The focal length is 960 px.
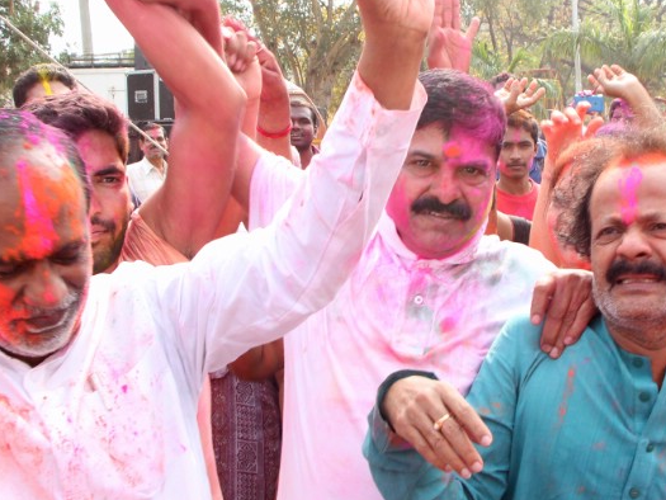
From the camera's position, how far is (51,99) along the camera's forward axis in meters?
2.71

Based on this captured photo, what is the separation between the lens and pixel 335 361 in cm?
231

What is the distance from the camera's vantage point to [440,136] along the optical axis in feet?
7.81

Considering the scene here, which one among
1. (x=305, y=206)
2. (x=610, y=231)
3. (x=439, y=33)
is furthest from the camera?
(x=439, y=33)

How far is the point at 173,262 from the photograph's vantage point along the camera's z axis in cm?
255

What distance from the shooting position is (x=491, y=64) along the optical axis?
27.5 meters

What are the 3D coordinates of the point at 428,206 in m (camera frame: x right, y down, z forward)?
(0.23, -0.11, 2.35)

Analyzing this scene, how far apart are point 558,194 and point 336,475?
921 mm

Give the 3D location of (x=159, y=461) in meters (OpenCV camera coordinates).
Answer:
(-0.31, 0.38, 1.77)

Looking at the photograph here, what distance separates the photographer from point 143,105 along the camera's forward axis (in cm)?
969

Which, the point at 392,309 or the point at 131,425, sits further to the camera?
the point at 392,309

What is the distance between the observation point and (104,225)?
2.49 m

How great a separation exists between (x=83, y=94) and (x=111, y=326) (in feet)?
3.86

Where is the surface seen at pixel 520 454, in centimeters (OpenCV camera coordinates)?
(41, 44, 206)

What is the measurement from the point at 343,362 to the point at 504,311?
1.34ft

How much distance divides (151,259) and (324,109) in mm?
20950

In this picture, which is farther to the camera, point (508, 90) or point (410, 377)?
point (508, 90)

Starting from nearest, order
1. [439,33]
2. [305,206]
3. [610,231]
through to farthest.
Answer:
[305,206] → [610,231] → [439,33]

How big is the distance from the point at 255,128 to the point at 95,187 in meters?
0.61

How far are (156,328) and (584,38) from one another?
24.5m

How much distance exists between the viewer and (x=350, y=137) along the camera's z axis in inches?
64.5

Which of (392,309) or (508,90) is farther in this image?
(508,90)

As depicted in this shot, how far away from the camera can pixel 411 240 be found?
239cm
